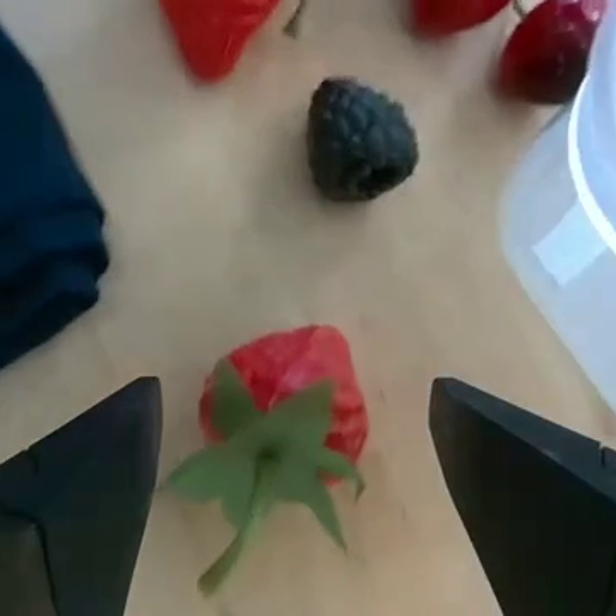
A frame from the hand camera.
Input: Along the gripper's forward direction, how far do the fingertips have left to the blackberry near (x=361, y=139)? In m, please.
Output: 0.022
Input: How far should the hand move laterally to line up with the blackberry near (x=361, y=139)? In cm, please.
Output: right by 1.0
